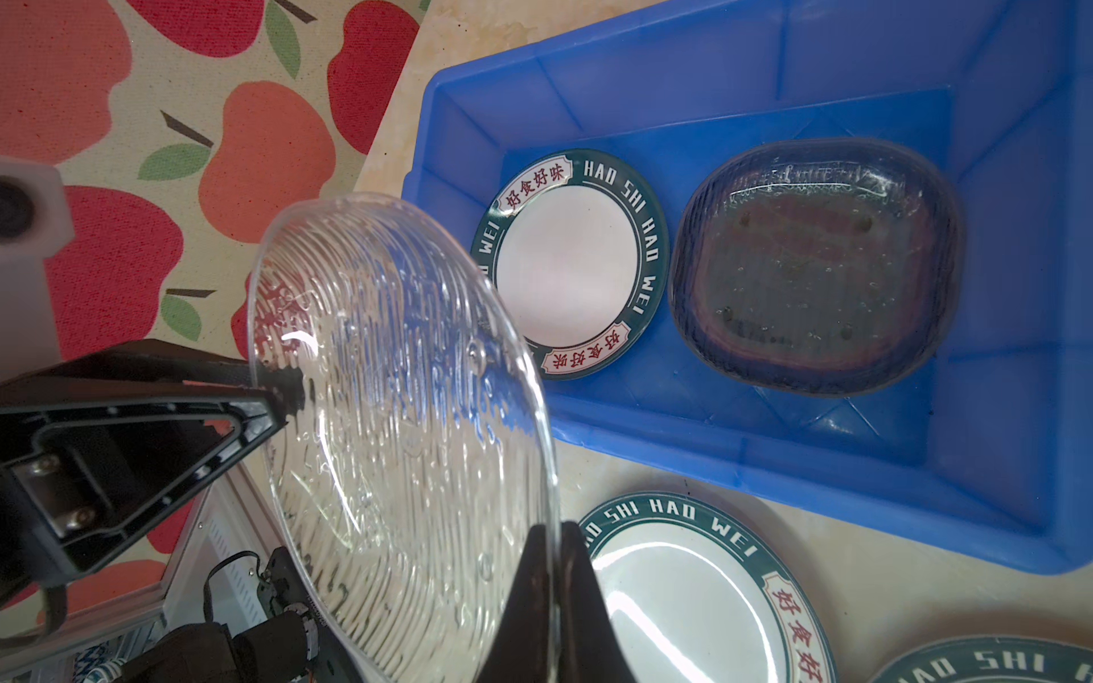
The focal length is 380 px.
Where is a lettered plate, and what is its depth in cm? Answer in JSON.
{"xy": [571, 238], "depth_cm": 32.6}
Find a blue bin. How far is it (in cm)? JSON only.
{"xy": [954, 459], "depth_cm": 18.9}
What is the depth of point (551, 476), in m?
0.09
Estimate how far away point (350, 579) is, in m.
0.16
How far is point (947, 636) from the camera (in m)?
0.20
